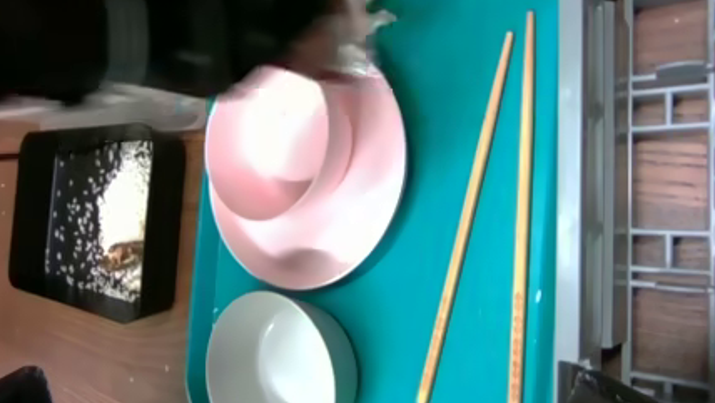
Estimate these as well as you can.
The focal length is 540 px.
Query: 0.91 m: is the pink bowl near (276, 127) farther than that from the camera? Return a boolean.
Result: false
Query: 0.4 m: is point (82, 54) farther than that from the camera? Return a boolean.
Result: false
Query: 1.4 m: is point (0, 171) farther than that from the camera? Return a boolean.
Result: false
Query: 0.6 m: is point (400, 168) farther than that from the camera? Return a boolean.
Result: false
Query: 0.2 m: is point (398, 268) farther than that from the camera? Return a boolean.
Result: true
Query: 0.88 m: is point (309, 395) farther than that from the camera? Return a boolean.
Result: false
